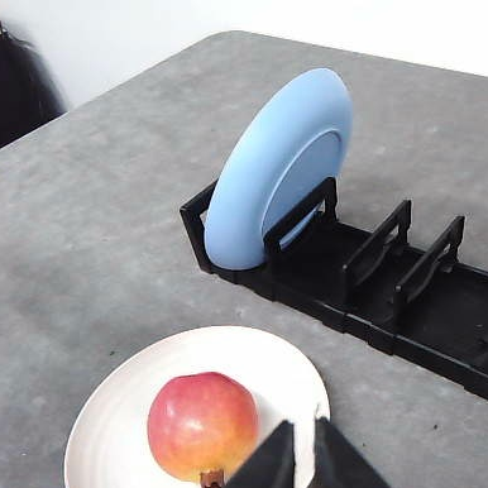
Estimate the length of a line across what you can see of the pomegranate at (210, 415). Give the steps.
Physical size ~ 7.7 cm
Edge pixels: (161, 467), (241, 384)
Apparent size = sqrt((241 - 161)**2 + (467 - 384)**2) = 115 px
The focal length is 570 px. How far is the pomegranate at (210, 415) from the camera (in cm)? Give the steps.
Distance from the camera = focal length * physical size / apparent size = 570 * 7.7 / 115 = 38.2 cm
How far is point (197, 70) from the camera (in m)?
0.960
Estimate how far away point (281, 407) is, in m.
0.457
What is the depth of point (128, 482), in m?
0.427
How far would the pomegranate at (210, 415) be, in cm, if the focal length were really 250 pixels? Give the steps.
Distance from the camera = focal length * physical size / apparent size = 250 * 7.7 / 115 = 16.7 cm
